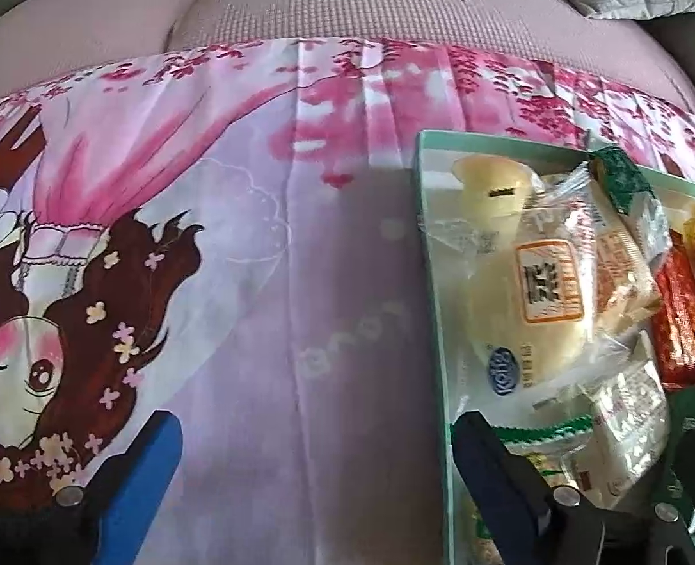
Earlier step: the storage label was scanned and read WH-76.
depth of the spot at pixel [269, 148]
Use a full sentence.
The estimated depth of the spot at pixel [269, 148] from the camera is 8.8 inches.
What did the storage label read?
WH-76
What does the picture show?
A green-rimmed tray of packaged snacks sits on a pink and purple cloth printed with a cartoon girl, with dark gripper fingers at the bottom edge.
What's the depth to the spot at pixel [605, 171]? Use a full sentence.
The estimated depth of the spot at pixel [605, 171] from the camera is 7.1 inches.
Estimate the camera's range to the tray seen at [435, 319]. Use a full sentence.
The picture puts the tray seen at [435, 319] at a depth of 5.8 inches.
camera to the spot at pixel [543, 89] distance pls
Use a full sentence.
From where the picture was taken, the spot at pixel [543, 89] is about 10.8 inches away.
